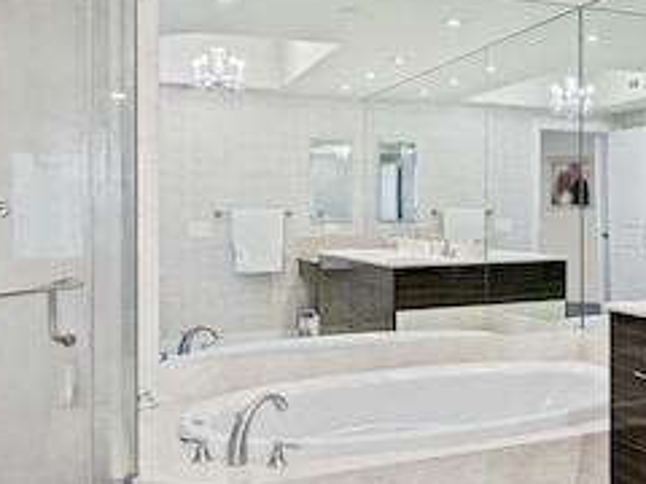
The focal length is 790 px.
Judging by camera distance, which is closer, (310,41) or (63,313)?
(63,313)

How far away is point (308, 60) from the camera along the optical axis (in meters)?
4.44

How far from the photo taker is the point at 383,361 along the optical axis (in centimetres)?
380

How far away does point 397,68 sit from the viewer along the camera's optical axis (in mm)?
4599

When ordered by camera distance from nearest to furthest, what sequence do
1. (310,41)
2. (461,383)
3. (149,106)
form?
(149,106)
(461,383)
(310,41)

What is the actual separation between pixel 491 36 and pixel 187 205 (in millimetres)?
1916

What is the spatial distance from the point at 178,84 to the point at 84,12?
1.05 m

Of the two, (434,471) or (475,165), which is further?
(475,165)

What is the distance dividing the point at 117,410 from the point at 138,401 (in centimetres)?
12

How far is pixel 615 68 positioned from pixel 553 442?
2.25 m

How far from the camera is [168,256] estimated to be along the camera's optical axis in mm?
3709

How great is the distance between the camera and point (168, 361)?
3.50 m

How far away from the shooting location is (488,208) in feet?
14.8

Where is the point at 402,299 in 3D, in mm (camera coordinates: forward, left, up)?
(4175, -433, -302)

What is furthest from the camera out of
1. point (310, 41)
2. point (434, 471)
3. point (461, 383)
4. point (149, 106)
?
point (310, 41)

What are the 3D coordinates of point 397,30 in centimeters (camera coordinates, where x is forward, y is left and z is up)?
(427, -41, 114)

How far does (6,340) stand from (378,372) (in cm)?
164

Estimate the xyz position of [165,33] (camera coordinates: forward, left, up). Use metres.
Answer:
(3.68, 0.64, 0.91)

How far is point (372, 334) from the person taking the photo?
13.0 feet

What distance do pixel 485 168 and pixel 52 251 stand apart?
2.57 metres

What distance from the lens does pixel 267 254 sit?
403 centimetres

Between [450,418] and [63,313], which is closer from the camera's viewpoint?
[63,313]

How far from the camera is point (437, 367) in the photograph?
378cm
